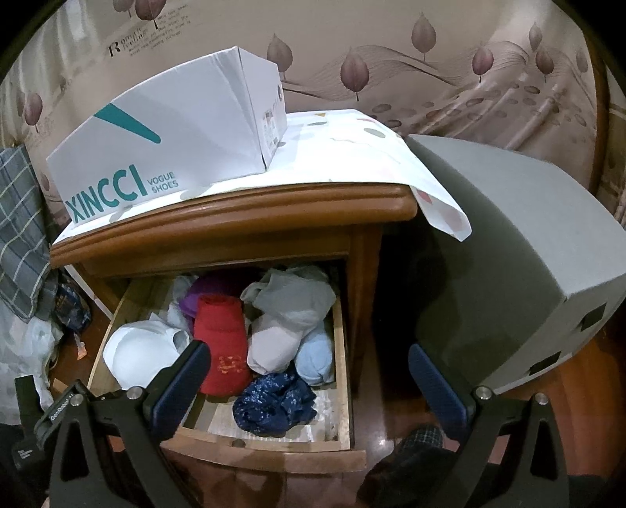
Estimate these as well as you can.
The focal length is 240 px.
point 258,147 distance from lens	17.6 centimetres
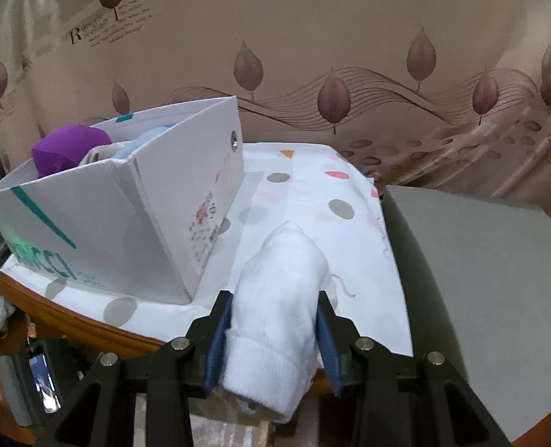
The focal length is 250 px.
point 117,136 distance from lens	31.8 centimetres
